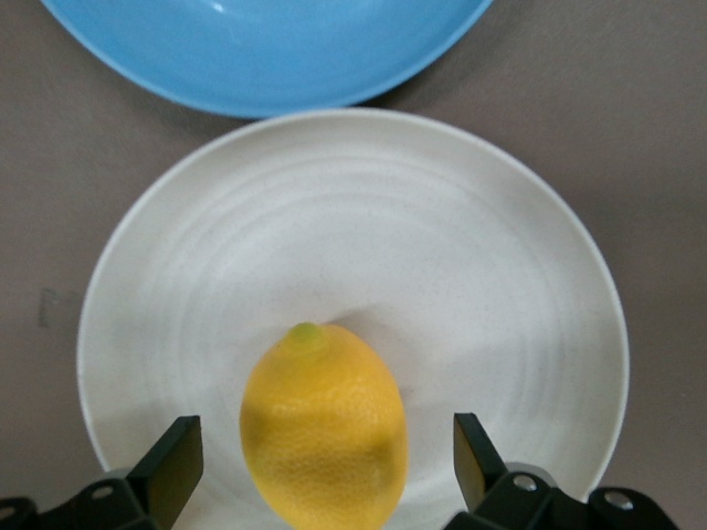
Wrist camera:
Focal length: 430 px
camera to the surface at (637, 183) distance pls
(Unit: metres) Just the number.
0.181
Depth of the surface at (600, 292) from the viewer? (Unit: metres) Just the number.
0.163
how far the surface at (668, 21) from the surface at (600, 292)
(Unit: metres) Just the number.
0.111
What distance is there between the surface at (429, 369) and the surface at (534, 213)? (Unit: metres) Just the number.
0.078
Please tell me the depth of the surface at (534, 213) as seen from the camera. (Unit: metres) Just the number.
0.161
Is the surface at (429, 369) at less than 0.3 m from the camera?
Yes
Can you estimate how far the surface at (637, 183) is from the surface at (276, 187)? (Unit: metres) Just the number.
0.152
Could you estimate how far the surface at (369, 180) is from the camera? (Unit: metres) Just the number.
0.165
